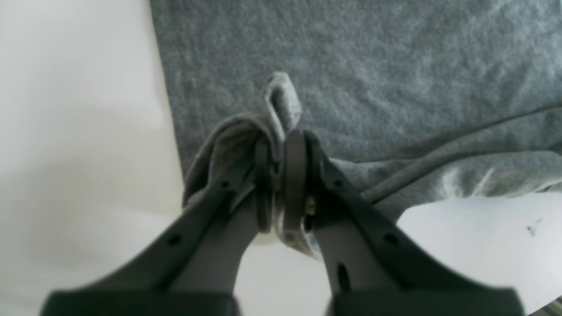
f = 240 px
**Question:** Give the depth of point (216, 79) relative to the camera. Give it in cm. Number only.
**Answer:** 17.3

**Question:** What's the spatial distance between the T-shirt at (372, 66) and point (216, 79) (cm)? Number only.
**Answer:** 11.7

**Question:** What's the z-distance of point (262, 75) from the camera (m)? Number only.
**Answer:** 0.174

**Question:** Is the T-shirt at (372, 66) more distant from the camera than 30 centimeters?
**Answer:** No

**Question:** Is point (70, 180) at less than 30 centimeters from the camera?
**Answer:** Yes

